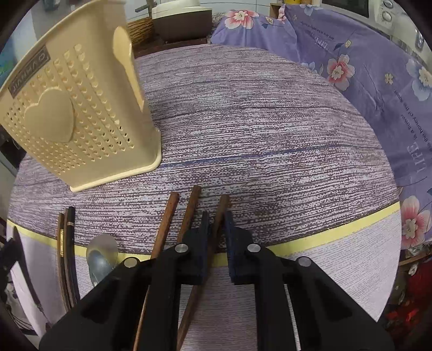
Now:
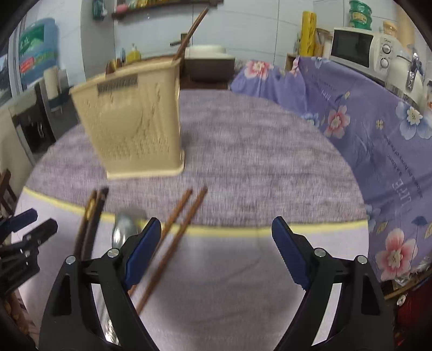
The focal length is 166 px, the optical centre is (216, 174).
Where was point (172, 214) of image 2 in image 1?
[157, 239]
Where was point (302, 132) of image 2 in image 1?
[311, 84]
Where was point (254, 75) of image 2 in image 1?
[237, 25]
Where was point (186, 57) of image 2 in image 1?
[154, 16]
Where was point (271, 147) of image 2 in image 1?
[280, 108]
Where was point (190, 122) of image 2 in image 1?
[165, 88]
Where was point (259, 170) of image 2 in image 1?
[272, 146]
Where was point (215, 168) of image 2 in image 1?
[208, 150]
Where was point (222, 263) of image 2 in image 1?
[241, 303]
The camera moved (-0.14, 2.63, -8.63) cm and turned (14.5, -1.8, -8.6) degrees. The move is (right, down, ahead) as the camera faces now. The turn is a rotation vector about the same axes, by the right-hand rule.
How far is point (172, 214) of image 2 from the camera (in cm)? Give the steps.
In image 1: (157, 239)
Lens distortion: too large to triangulate
Depth ≈ 19.3 cm
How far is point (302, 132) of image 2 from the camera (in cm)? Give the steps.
In image 1: (311, 84)
Lens distortion: too large to triangulate
Depth ≈ 35.2 cm
